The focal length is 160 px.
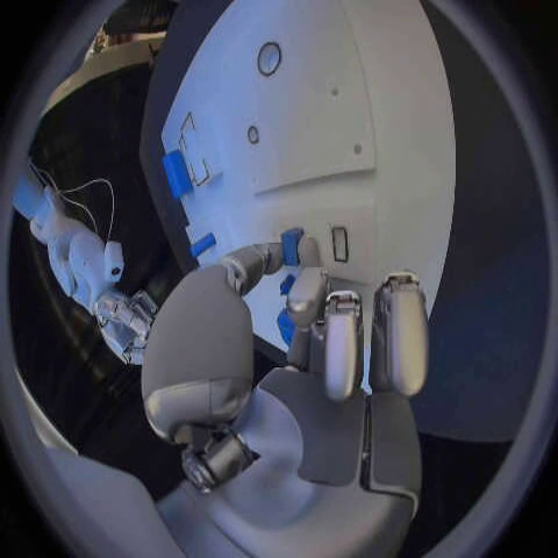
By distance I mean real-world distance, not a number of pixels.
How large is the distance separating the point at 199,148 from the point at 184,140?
0.163ft

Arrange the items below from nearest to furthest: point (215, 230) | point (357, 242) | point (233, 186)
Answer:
point (357, 242) → point (233, 186) → point (215, 230)

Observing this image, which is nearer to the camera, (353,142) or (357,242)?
(353,142)

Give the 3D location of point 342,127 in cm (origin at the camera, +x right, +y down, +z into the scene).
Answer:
(3.7, -7.5, 7.5)

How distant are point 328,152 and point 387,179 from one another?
0.133 ft

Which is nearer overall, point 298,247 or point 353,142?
point 353,142

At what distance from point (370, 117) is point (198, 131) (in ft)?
0.56

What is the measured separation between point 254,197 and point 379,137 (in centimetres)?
11.9

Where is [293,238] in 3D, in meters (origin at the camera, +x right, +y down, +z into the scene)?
(0.010, -0.026, 0.125)

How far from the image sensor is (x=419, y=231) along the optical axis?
0.256 feet

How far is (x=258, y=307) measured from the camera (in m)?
0.27

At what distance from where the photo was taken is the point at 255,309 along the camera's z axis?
0.914 feet

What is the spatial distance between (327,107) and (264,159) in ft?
0.20

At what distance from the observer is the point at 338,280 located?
0.14m

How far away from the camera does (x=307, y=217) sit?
0.12m

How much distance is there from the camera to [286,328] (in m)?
0.20

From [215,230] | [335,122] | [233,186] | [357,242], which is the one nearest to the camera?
[335,122]

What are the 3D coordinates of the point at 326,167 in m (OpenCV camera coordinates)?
(0.030, -0.060, 0.094)

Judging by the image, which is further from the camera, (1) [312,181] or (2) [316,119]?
(1) [312,181]

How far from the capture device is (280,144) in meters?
0.10

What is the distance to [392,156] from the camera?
7.0 centimetres

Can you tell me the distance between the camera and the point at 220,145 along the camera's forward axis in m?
0.14

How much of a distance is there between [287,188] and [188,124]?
146 mm
